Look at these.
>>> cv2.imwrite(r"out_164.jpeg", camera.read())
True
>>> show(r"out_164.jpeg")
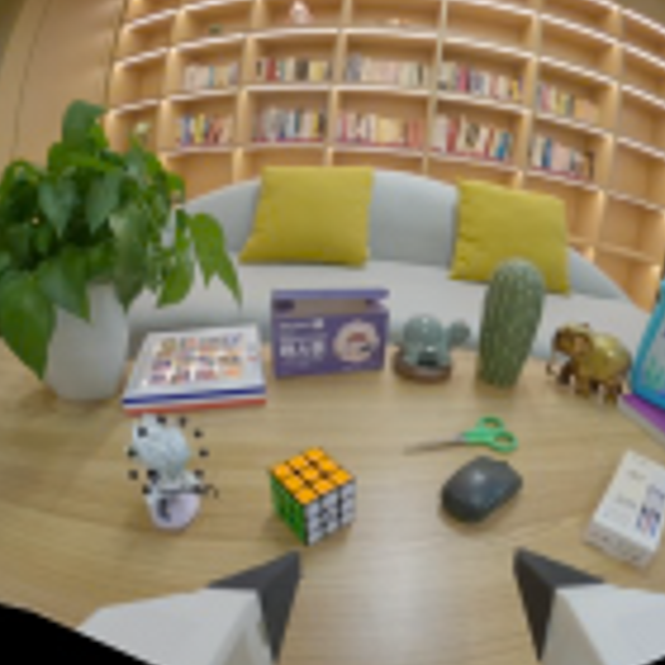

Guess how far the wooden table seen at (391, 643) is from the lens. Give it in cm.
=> 23.0 centimetres
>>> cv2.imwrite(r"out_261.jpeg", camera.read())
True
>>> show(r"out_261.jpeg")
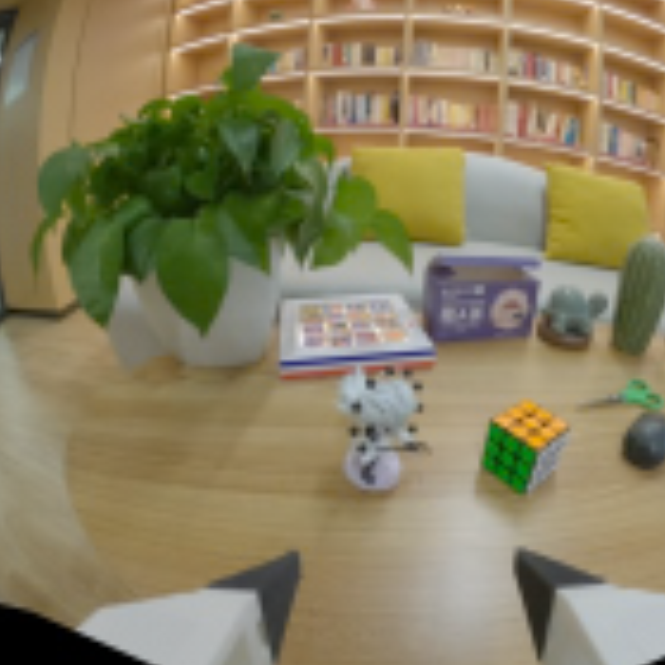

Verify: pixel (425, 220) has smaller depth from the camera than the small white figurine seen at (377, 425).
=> no
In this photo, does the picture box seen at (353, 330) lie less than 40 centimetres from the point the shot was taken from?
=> no
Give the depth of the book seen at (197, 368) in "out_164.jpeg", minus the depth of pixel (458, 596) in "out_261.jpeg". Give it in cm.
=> 30.9 centimetres
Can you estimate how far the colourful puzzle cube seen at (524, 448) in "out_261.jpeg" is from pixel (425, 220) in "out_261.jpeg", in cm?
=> 104.8 centimetres
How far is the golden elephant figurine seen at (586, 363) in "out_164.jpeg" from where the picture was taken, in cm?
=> 51.7 centimetres
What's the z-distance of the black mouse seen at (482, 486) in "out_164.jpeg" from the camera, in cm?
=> 33.9 centimetres
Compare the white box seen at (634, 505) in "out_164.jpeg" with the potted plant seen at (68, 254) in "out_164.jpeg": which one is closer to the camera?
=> the white box
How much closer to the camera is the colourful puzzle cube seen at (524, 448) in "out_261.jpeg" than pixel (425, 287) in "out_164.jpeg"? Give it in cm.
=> 87.5 centimetres
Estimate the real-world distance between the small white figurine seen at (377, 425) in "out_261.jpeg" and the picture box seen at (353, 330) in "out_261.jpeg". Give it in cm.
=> 24.6 centimetres
